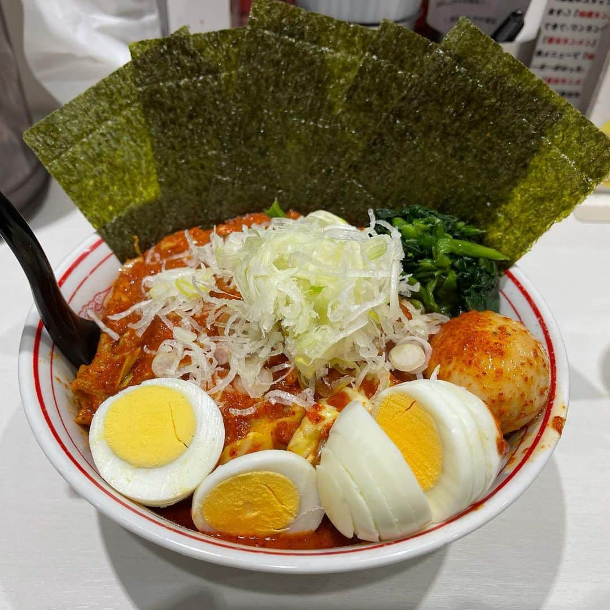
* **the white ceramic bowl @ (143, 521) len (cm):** 18.1
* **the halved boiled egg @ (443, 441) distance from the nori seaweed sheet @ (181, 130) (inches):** 7.4
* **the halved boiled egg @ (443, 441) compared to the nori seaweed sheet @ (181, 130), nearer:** halved boiled egg
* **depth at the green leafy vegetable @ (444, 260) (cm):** 33.4
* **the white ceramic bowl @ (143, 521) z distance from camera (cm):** 25.2
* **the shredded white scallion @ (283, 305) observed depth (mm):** 303
